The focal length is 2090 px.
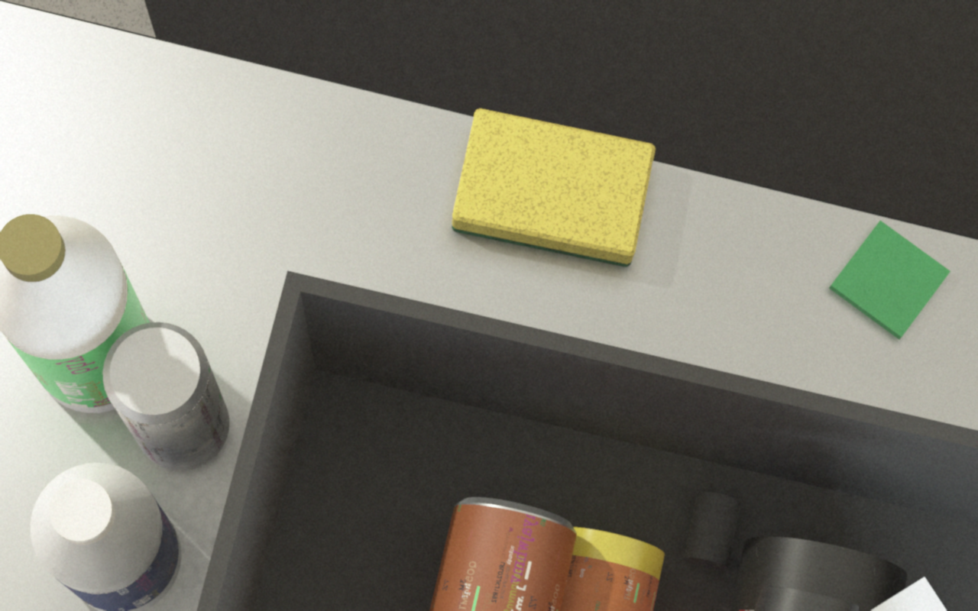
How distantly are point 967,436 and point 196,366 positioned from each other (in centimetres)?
38.3

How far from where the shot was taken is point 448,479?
1173mm

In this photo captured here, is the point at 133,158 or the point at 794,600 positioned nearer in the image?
the point at 794,600

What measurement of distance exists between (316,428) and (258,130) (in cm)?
18.2

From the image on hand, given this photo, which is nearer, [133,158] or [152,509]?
[152,509]

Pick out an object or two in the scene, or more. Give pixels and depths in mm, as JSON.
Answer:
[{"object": "can", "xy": [166, 395], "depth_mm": 1046}, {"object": "bottle", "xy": [105, 538], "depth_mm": 1024}]

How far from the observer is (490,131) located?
1.203 m

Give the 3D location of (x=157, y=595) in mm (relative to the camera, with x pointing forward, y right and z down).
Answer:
(1135, -180, 157)

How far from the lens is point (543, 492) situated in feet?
3.847

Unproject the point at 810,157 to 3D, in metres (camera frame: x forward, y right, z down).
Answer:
(1.927, 0.296, -0.136)

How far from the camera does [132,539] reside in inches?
40.86

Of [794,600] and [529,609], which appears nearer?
[794,600]

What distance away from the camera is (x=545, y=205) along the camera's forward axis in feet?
3.912

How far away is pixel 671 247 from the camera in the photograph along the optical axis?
3.989ft

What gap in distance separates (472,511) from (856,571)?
201mm

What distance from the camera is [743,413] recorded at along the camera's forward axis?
1.057 m

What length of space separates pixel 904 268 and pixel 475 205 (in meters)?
0.251

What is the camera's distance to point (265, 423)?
1.008 meters
